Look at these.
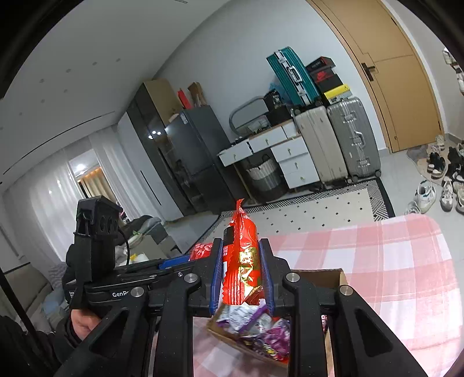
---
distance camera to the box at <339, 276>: 0.2 m
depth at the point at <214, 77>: 2.0 m
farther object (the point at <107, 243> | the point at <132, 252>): the point at <132, 252>
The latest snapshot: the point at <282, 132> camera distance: 1.6 m
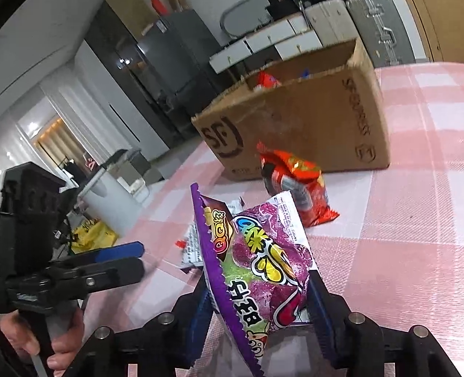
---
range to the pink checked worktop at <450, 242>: 0.1 m
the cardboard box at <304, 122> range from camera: 0.2 m
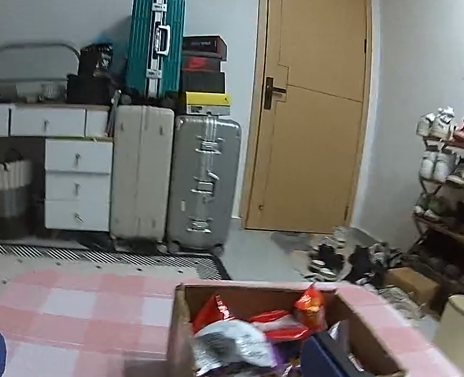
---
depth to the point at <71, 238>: 1.8 m
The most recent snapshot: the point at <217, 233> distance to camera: 1.9 m
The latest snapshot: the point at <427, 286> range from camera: 1.5 m
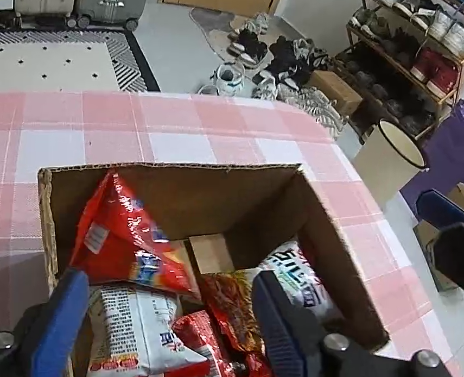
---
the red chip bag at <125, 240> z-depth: 0.2 m
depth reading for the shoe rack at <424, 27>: 1.2 m
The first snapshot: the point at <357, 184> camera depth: 1.4 m
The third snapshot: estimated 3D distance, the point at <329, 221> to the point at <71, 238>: 1.9 m
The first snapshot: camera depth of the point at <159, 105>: 2.2 m
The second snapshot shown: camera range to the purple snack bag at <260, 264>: 0.1 m
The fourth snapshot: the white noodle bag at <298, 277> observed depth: 0.2 m
